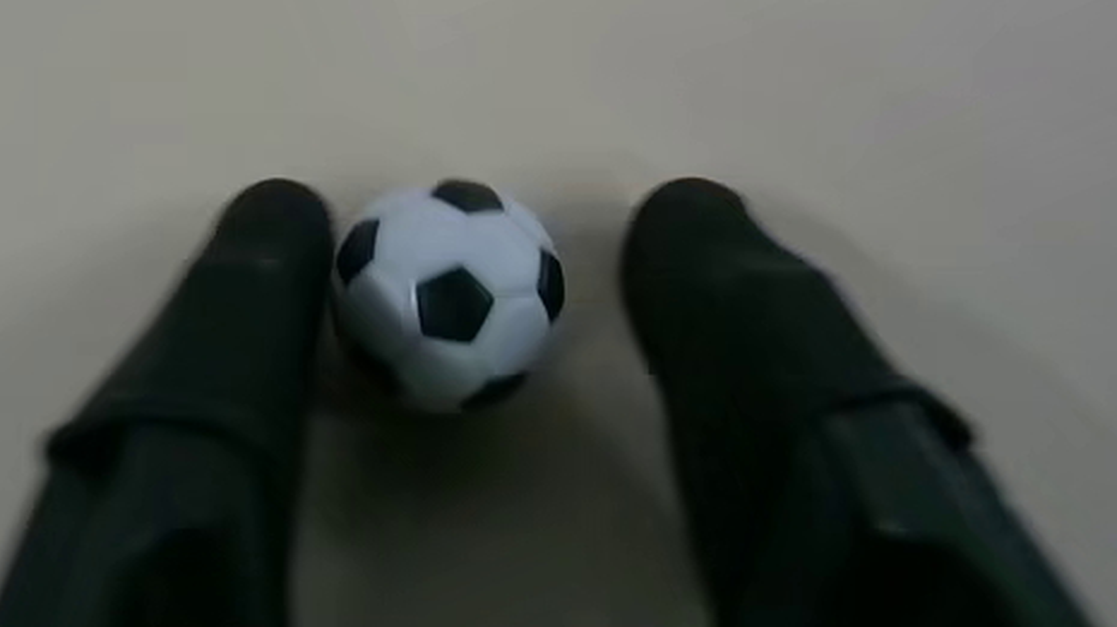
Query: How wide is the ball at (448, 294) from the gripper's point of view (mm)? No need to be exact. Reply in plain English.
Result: 21 millimetres wide.
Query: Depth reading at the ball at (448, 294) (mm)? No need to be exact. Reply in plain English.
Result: Its depth is about 86 millimetres.
